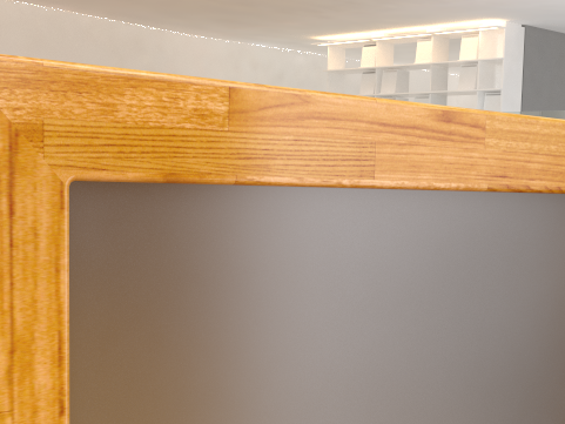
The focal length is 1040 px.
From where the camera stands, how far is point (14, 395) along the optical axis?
44 centimetres

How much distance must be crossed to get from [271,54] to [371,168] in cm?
1420

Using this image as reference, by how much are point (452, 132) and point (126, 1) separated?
11738 mm

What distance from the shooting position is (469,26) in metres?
11.9

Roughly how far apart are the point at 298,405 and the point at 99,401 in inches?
4.8

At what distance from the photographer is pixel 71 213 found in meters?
0.47

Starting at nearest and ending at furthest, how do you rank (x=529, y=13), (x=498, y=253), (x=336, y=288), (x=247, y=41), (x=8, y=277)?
(x=8, y=277) < (x=336, y=288) < (x=498, y=253) < (x=529, y=13) < (x=247, y=41)

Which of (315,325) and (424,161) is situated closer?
(315,325)

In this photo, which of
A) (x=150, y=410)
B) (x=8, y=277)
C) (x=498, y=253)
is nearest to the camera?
(x=8, y=277)

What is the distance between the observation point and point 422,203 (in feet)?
2.01

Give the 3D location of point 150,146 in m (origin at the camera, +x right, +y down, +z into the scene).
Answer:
(-0.06, -0.03, 0.48)

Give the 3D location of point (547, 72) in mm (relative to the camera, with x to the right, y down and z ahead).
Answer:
(3032, -1601, 11850)

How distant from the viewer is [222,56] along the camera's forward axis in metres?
14.1

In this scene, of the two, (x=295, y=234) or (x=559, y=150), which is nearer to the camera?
(x=295, y=234)

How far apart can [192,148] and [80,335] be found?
0.10 meters

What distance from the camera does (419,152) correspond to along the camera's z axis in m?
0.60

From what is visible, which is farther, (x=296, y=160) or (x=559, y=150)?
(x=559, y=150)

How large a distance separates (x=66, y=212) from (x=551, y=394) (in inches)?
15.6

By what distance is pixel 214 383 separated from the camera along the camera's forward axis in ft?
1.70

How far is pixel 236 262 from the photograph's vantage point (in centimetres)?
52

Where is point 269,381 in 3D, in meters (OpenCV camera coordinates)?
(-0.01, 0.09, 0.54)

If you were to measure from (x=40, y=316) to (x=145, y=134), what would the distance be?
3.7 inches

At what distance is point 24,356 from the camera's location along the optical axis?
0.44 metres
